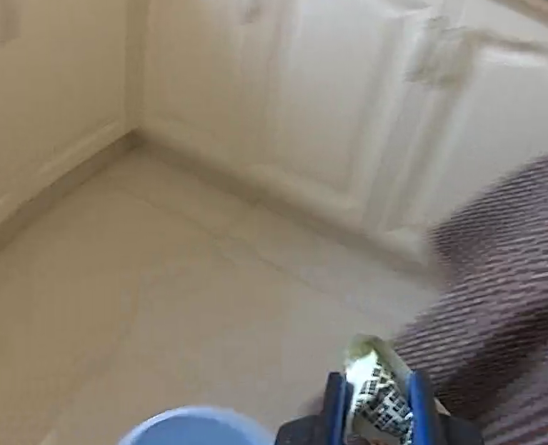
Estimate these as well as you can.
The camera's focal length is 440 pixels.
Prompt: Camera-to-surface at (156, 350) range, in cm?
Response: 89.5 cm

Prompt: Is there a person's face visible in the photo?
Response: No, there is no face in view.

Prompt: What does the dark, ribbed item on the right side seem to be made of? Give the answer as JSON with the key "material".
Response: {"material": "fabric"}

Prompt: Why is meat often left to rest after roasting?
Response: So it keeps more of its juices

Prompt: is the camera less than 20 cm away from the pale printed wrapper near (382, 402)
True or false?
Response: True

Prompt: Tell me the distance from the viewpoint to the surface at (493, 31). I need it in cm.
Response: 68.2 cm

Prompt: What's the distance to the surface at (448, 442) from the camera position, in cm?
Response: 7.8 cm

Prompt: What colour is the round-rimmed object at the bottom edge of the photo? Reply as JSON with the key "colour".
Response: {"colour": "light blue"}

